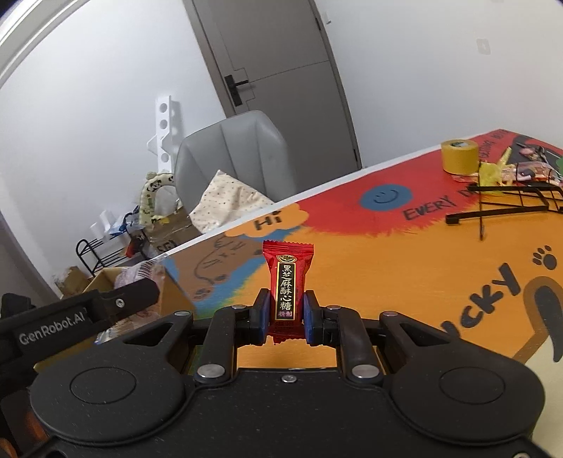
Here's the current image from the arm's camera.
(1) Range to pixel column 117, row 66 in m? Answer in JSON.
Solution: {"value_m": 1.283}
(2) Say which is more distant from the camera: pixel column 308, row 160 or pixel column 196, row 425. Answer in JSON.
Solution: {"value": "pixel column 308, row 160"}
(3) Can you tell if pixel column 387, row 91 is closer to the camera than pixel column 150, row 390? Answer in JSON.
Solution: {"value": false}
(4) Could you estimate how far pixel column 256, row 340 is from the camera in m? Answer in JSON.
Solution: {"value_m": 0.096}
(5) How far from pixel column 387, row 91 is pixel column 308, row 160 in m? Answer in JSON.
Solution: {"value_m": 0.863}
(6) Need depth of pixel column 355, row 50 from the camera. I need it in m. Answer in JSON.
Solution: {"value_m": 1.259}
